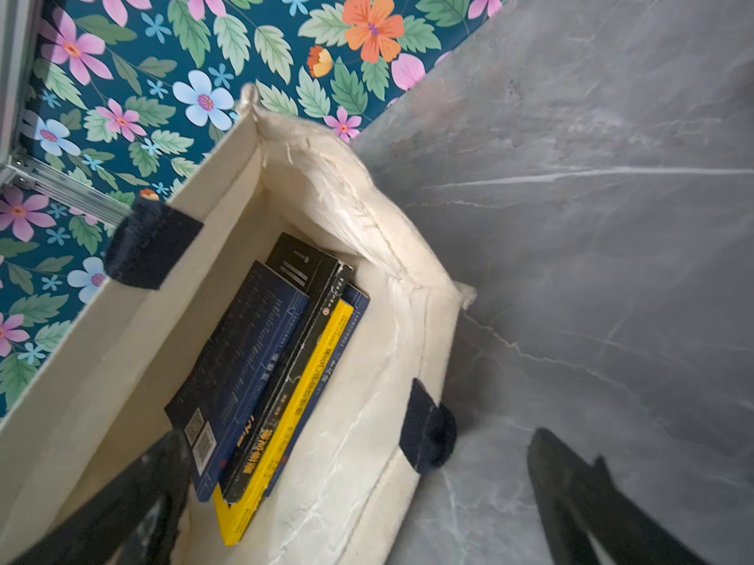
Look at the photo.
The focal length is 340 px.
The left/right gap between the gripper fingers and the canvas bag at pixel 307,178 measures twenty-five millimetres to the left.
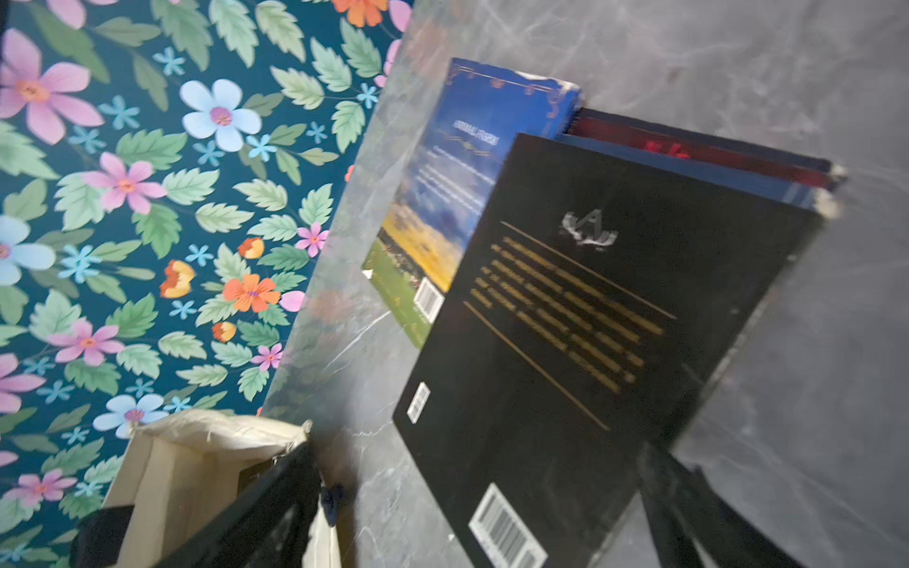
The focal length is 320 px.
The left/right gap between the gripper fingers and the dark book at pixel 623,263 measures seventy millimetres to the right.
